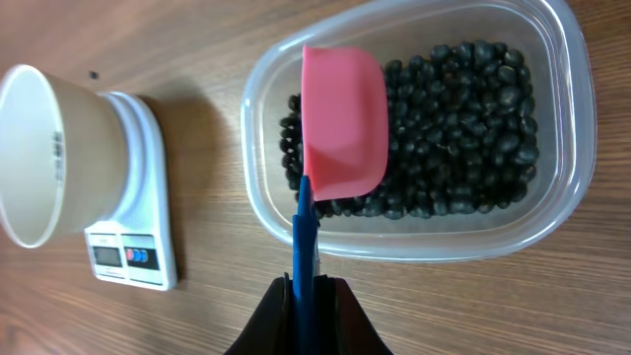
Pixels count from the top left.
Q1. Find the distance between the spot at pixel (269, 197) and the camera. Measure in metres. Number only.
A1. 0.188

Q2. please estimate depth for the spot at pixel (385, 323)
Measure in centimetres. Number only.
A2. 22.5

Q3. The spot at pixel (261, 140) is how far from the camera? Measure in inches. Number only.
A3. 7.6

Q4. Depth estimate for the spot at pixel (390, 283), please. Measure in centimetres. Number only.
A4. 22.3

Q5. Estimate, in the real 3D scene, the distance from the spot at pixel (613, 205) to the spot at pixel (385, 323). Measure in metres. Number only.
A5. 0.149

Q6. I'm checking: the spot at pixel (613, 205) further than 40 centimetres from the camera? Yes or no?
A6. No.

